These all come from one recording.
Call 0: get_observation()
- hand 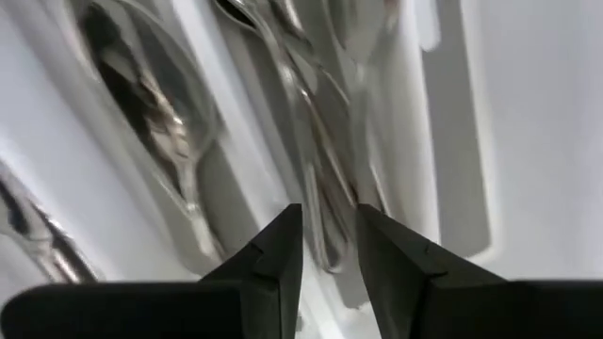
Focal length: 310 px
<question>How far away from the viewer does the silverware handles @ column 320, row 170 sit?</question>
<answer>129mm</answer>
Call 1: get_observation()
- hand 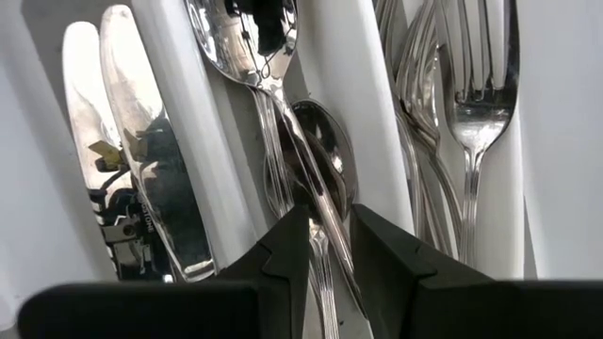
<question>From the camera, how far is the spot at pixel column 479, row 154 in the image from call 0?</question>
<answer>154mm</answer>
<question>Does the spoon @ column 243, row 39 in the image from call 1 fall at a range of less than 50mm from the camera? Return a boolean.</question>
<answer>False</answer>
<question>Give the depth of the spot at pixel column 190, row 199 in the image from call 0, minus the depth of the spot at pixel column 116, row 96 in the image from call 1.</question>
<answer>24mm</answer>
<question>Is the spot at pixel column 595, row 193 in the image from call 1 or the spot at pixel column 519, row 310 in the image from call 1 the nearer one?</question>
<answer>The spot at pixel column 519, row 310 in the image from call 1</answer>
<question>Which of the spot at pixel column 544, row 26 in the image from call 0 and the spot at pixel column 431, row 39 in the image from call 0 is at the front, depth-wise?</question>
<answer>The spot at pixel column 544, row 26 in the image from call 0</answer>
